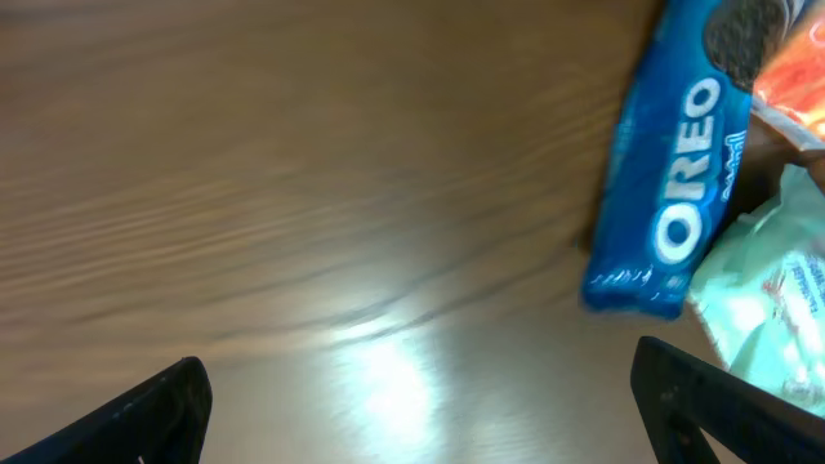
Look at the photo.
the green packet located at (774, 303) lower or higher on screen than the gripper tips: higher
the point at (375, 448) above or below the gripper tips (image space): below
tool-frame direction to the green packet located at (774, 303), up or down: down
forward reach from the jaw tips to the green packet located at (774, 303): 9cm
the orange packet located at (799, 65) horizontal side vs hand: right
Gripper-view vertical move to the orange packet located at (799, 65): up
